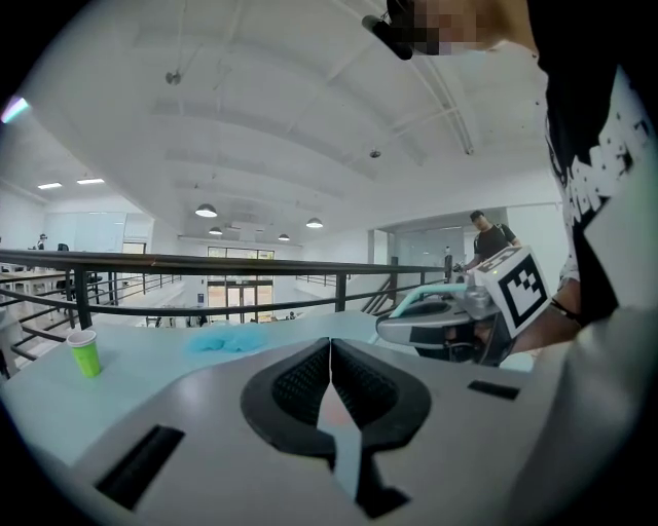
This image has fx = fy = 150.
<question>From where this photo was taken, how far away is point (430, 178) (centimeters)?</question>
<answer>319.6 cm</answer>
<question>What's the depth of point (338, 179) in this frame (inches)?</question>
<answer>188.6 in</answer>
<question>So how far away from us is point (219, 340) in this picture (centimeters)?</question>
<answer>35.6 cm</answer>
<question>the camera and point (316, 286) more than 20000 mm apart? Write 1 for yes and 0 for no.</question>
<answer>0</answer>
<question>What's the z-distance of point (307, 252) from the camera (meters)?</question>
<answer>7.935 m</answer>
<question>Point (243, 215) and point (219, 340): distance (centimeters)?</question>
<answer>732.5 cm</answer>
